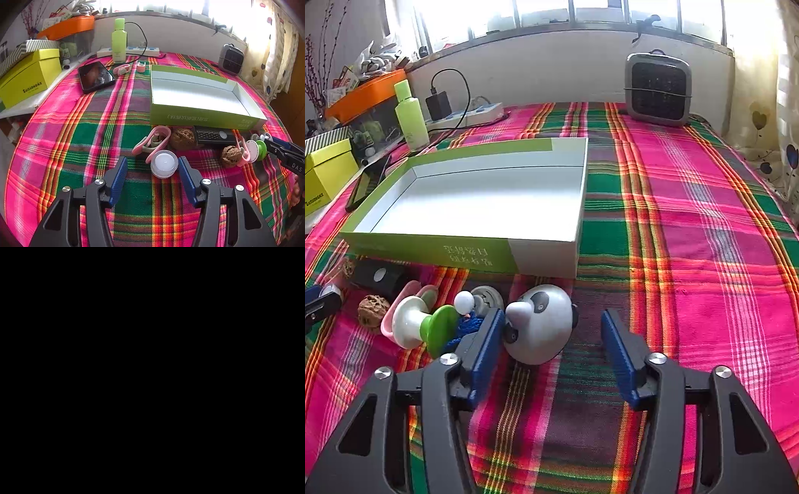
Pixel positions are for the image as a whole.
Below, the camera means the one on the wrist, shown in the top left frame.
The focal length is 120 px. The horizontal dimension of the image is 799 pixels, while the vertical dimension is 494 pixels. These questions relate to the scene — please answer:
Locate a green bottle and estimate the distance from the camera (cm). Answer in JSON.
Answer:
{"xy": [119, 41], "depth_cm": 27.1}

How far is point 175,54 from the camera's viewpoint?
452 mm

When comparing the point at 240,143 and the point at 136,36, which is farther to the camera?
the point at 136,36

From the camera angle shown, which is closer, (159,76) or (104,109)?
(104,109)

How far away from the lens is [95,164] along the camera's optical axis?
0.394 ft

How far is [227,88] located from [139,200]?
0.329 metres

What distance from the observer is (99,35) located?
0.429m

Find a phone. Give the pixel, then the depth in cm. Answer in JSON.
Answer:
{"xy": [95, 77], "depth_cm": 23.2}

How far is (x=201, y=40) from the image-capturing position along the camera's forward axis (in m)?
0.473

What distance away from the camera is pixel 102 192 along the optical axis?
6.9 centimetres

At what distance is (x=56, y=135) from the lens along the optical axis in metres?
0.137

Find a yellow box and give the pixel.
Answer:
(29, 76)

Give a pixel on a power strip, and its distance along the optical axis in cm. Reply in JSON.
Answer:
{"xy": [133, 51], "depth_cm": 37.3}

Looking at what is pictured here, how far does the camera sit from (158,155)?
0.116 meters

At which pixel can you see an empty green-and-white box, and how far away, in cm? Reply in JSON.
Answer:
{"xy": [206, 117], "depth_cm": 15.0}

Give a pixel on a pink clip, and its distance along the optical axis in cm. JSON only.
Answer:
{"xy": [158, 138], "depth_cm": 13.6}

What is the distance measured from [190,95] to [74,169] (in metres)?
0.233

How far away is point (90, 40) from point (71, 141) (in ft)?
1.986

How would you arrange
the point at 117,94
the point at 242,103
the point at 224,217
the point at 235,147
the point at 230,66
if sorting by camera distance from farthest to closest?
the point at 230,66 → the point at 242,103 → the point at 117,94 → the point at 235,147 → the point at 224,217

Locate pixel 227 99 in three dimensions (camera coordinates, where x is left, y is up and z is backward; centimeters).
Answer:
(-18.1, 7.0, -23.4)

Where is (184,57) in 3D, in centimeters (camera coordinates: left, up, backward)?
(-14.7, 32.8, -44.8)

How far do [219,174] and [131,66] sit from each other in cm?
33.1

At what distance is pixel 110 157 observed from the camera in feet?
0.419
